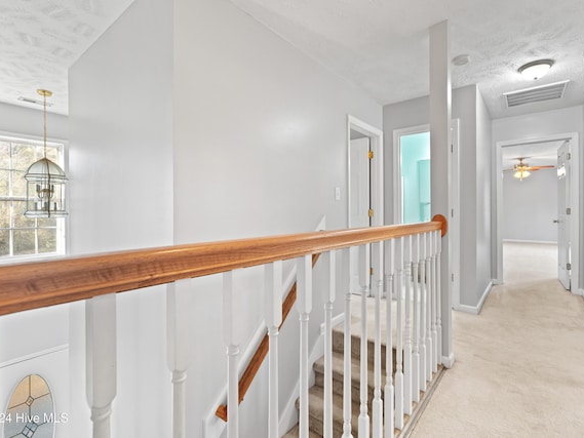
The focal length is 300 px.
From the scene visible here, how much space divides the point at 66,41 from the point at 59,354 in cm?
354

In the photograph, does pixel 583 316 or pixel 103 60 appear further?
pixel 583 316

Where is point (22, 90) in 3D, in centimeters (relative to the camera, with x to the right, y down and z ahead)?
(-301, -144, 346)

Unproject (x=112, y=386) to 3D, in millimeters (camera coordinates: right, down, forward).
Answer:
(-293, 274, 501)

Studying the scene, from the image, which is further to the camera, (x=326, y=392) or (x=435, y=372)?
(x=435, y=372)

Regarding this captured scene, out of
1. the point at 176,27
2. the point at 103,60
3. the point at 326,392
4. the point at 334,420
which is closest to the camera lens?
the point at 326,392

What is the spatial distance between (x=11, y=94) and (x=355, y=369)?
15.4 ft

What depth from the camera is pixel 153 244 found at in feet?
6.21

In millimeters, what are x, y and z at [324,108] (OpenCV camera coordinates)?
(330, -1095, 2936)

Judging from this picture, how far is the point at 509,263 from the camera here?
20.2 feet

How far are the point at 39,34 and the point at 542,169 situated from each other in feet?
38.8

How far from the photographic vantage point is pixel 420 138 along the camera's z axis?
4.91 metres

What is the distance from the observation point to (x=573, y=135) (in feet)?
12.5

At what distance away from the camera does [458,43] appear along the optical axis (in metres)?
2.45

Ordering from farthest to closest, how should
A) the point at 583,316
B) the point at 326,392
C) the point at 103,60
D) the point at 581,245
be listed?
the point at 581,245 > the point at 583,316 > the point at 103,60 > the point at 326,392

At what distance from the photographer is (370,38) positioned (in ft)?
7.97

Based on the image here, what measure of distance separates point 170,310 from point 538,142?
5.28m

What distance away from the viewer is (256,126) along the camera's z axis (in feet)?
7.27

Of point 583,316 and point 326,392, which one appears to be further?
point 583,316

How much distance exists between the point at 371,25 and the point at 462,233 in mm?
2379

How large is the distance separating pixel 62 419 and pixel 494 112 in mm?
6292

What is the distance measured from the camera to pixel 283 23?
2.24m

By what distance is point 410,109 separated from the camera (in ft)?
12.3
